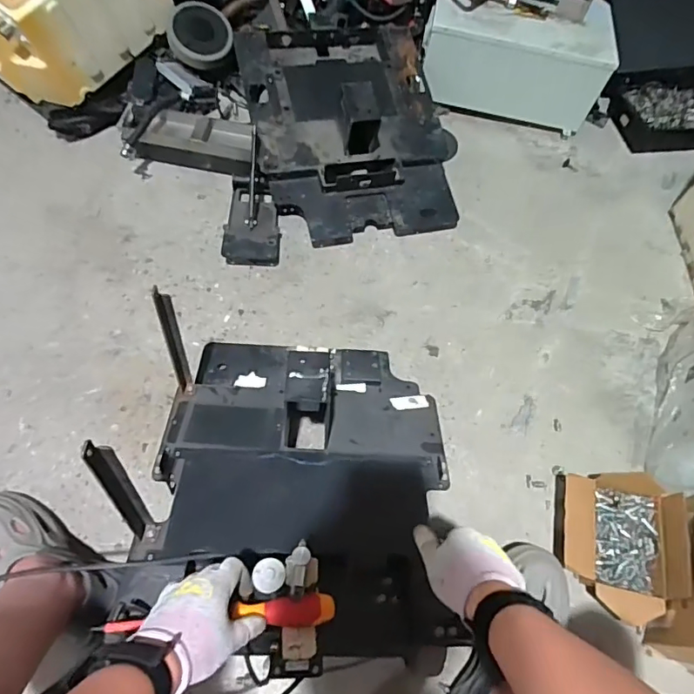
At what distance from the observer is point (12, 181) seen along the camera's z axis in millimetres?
1115

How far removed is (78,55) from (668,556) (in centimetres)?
151.2

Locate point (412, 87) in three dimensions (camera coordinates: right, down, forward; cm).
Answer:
(15.4, -61.0, 116.9)

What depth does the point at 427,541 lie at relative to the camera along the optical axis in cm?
56.8

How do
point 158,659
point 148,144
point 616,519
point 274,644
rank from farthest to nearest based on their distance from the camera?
point 148,144
point 616,519
point 274,644
point 158,659

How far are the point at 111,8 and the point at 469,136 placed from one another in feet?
2.879

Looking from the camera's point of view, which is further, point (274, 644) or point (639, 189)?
point (639, 189)

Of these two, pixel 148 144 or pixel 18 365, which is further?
pixel 148 144

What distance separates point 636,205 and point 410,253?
57.5cm

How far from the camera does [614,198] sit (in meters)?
1.196

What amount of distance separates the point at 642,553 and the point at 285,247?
2.816 ft

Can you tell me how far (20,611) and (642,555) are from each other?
0.857m

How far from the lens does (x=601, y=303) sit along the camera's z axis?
1.065 meters

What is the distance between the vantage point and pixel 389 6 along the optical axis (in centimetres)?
126.0

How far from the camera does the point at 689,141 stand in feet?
4.146

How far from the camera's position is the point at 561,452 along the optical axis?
2.963ft

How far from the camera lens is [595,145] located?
126.2 centimetres

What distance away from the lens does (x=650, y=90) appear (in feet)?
4.166

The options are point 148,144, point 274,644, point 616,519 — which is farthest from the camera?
point 148,144

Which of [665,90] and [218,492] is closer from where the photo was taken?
[218,492]

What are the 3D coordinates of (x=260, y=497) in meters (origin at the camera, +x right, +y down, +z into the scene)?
(-0.118, 0.207, 0.685)

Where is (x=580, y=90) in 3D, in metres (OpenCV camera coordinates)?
(0.544, -0.597, 1.159)

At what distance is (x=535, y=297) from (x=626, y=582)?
548mm
